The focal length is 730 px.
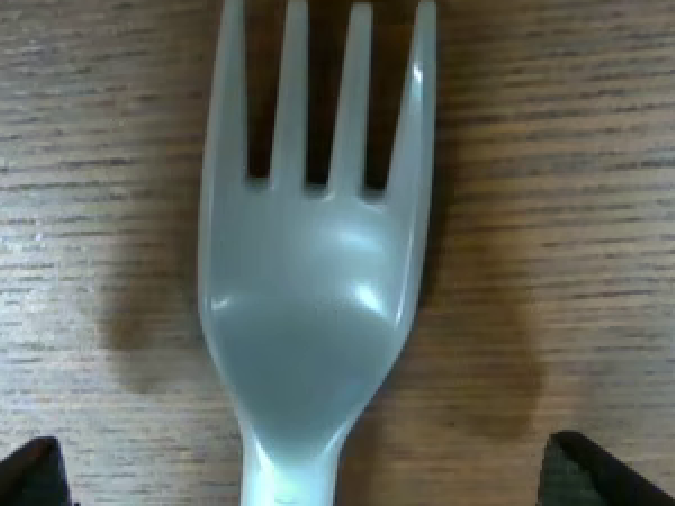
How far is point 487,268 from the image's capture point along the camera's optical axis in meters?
0.089

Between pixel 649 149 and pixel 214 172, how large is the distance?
47 millimetres

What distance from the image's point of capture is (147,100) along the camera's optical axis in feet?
0.258

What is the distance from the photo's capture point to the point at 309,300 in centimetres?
8.1

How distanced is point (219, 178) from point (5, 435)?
0.063 metres

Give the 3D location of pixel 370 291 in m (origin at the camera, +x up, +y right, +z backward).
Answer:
(-0.004, 0.003, -0.081)

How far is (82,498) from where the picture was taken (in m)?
0.120

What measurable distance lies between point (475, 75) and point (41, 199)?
53 mm

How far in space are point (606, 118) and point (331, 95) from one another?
1.14 inches

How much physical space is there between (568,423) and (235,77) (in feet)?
0.217

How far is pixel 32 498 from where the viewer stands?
84 millimetres

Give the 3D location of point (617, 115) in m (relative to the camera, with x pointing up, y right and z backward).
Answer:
(0.014, 0.029, -0.077)

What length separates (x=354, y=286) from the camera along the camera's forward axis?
0.264ft

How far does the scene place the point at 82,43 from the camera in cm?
7.5

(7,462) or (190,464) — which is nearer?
(7,462)

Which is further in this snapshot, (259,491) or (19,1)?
(259,491)

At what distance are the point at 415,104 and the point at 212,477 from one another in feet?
0.230

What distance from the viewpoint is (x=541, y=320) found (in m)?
0.093

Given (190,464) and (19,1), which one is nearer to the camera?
(19,1)

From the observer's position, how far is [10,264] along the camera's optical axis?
0.093 metres

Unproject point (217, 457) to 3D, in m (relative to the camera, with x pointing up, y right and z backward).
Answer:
(-0.031, -0.018, -0.112)
